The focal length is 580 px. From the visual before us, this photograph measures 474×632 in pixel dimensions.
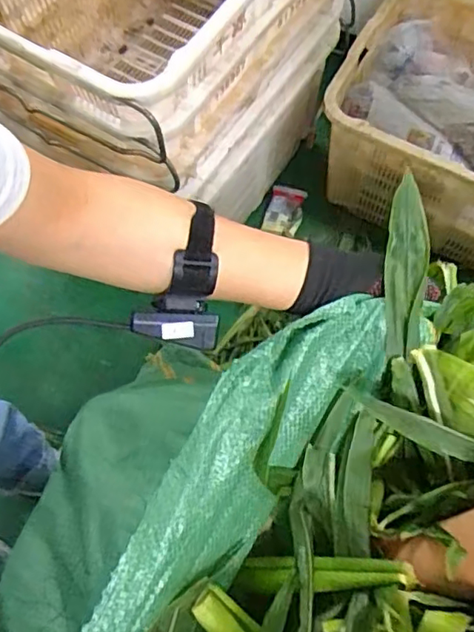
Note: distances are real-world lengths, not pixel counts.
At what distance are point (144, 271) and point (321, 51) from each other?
3.162 ft

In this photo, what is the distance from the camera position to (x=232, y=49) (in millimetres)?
951

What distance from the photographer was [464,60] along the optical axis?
4.316 feet

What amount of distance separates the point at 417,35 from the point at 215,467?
1241 millimetres

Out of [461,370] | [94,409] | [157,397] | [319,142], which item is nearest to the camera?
[461,370]

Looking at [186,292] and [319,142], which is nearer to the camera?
[186,292]

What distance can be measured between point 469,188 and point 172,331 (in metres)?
0.880

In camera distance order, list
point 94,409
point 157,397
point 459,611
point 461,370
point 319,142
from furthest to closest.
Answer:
point 319,142, point 94,409, point 157,397, point 461,370, point 459,611

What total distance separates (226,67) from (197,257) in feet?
2.143

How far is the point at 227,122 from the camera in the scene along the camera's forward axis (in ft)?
3.430

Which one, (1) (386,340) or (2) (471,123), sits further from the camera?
(2) (471,123)

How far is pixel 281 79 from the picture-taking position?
1145 mm

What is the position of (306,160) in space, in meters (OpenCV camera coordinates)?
(0.184, -0.410, 1.506)

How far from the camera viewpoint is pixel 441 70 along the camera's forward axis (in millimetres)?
1332

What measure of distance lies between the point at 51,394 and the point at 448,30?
1.275 m

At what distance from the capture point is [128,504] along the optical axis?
2.581ft

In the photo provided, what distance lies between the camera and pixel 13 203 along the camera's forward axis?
1.088 ft

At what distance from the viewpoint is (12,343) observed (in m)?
1.364

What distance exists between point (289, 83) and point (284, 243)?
0.816 meters

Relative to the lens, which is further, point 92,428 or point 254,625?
point 92,428

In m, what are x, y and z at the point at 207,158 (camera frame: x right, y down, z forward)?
(-0.053, -0.286, 1.043)

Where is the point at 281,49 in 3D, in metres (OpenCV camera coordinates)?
(0.087, -0.516, 1.106)

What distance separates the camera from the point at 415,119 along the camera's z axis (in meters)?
1.242
